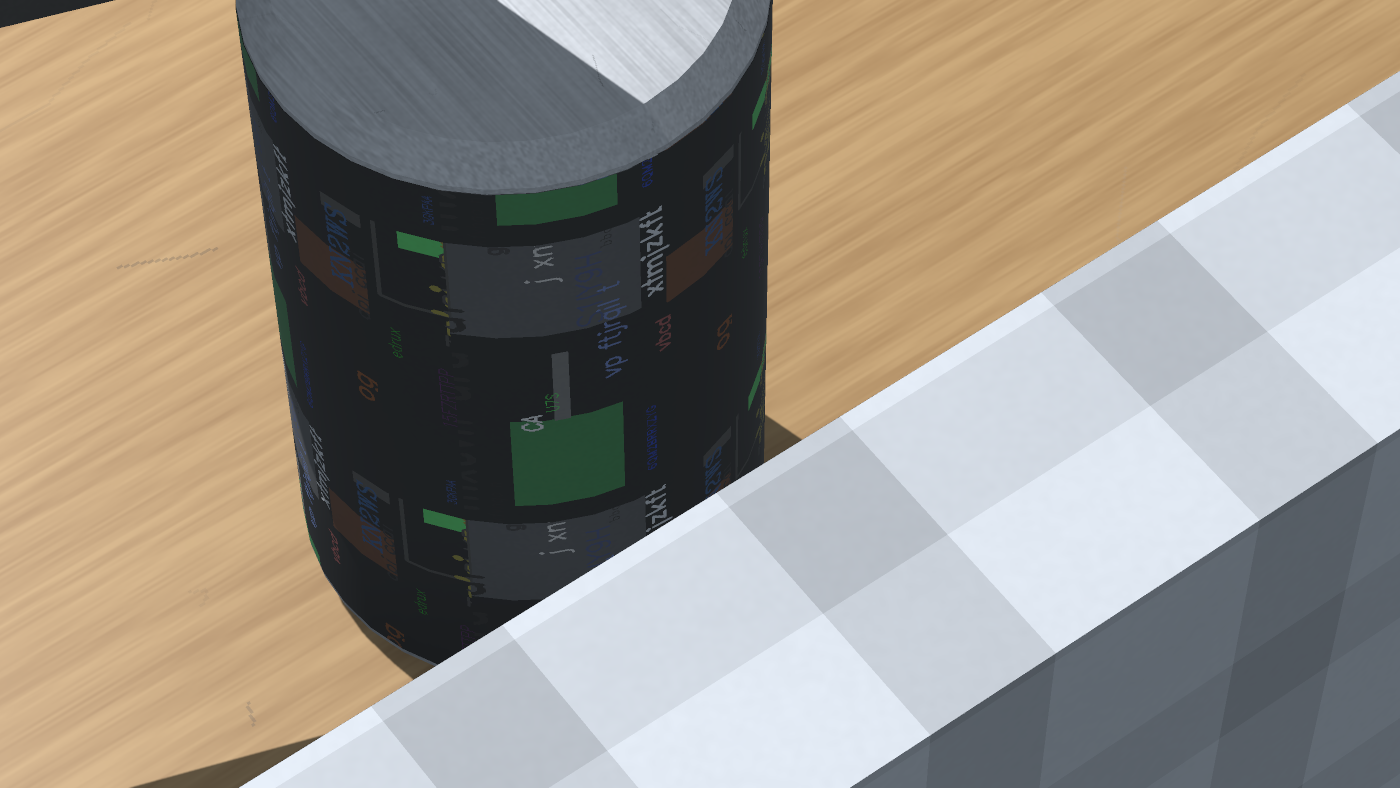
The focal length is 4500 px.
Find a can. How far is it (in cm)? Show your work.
Location: (510, 284)
Endpoints: (279, 333), (765, 333)
Size in the image = 765 - 279 = 486 px
True size ≈ 6.4 cm
Depth = focal length · true size / size in the image = 4500 · 6.4 / 486 = 59.3 cm
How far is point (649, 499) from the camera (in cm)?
59.9
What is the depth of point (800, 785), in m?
0.25
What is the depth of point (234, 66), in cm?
69.6
